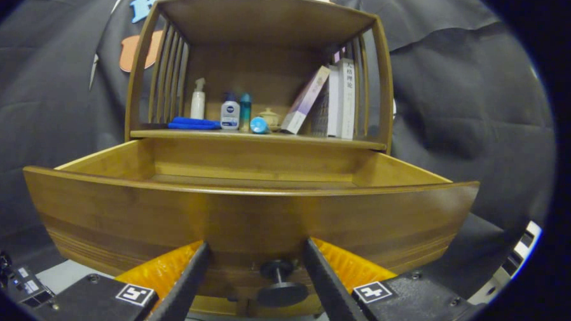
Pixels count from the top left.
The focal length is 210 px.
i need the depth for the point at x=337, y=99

Roughly 55.9 centimetres

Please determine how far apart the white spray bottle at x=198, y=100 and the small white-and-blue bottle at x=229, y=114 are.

Roughly 12.1 centimetres

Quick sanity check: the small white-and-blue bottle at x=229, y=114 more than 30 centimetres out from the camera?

Yes

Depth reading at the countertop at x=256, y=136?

Roughly 35.3 centimetres

